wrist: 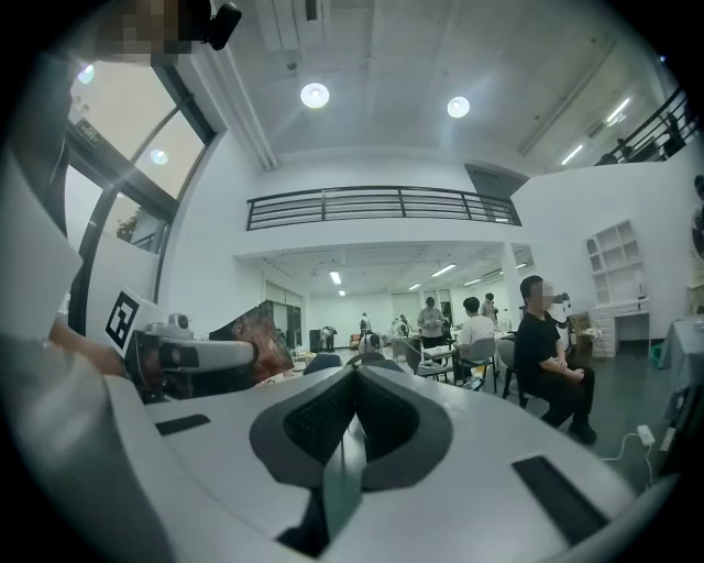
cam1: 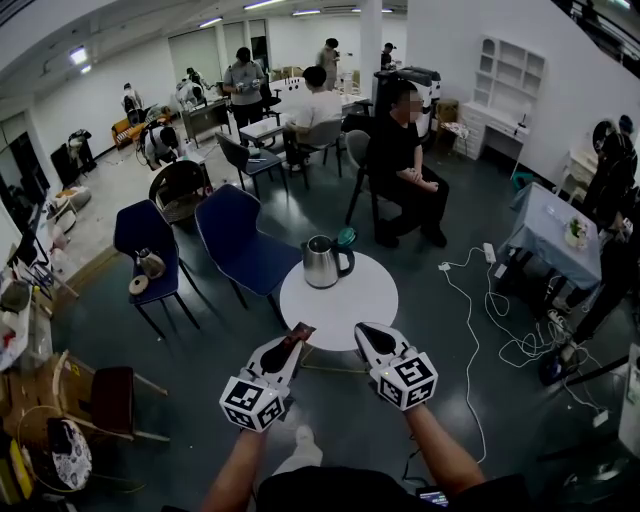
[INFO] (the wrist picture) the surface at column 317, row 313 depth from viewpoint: 6.61 m
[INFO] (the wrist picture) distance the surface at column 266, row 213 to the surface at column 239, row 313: 2.17 m
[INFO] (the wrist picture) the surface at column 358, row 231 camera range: 2.87 m
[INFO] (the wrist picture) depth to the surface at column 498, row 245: 3.04 m
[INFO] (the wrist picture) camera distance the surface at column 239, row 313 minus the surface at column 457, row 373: 0.75 m
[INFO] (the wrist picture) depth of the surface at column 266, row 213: 3.21 m
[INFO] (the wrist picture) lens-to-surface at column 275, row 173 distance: 3.61 m
